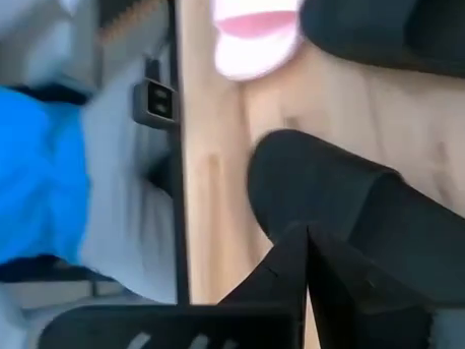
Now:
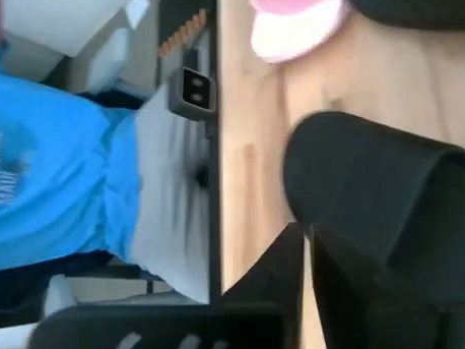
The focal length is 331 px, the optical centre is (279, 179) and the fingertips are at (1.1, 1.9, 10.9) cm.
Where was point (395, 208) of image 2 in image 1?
[346, 217]
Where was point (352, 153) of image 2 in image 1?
[310, 170]
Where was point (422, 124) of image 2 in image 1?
[364, 145]
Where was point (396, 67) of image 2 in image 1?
[343, 94]
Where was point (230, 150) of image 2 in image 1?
[194, 158]
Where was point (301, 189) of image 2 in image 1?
[265, 200]
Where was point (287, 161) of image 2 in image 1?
[251, 173]
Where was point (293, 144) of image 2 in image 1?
[257, 159]
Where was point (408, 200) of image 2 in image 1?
[356, 212]
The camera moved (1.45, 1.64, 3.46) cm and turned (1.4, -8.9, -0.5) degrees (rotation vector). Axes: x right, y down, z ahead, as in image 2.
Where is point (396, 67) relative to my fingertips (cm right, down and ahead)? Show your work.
Match in image 1: (343, 94)
Lens distortion: small
Without the rotation = (343, 94) rotated by (-1.4, 8.9, 0.5) degrees = (399, 100)
Parallax in y = 100 - 67 = 33 px
Pixels from centre = 100 - 179 = -79 px
Depth = (focal length * move down - pixels from centre * move ahead) / parallax = (331 * 1.64 - (-79) * 3.46) / 33 = (542.84 - (-273.34)) / 33 = 816.18 / 33 = 24.7 cm
Right of the camera = (x - centre x) * depth / focal length = (396 - 279) * 24.7 / 331 = 8.7 cm
Down from the camera = (y - centre y) * depth / focal length = (67 - 179) * 24.7 / 331 = -8.4 cm
From the fingertips = (right, down, depth) - fingertips = (8.7, -8.4, 24.7) - (1.1, 1.9, 10.9) = (7.6, -10.3, 13.8) cm
Would the fingertips close on that exact spot? no
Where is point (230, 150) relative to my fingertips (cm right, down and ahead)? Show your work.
Match in image 1: (194, 158)
Lens distortion: small
Without the rotation = (194, 158) rotated by (-1.4, 8.9, 0.5) degrees = (247, 166)
Parallax in x = 247 - 230 = 17 px
Pixels from centre = 247 - 279 = -32 px
Depth = (focal length * move right - pixels from centre * move ahead) / parallax = (331 * 1.45 - (-32) * 3.46) / 17 = (479.95 - (-110.72)) / 17 = 590.67 / 17 = 34.7 cm
Right of the camera = (x - centre x) * depth / focal length = (230 - 279) * 34.7 / 331 = -5.1 cm
Down from the camera = (y - centre y) * depth / focal length = (150 - 179) * 34.7 / 331 = -3.0 cm
From the fingertips = (right, down, depth) - fingertips = (-5.1, -3.0, 34.7) - (1.1, 1.9, 10.9) = (-6.2, -4.9, 23.8) cm
Would the fingertips close on that exact spot? no
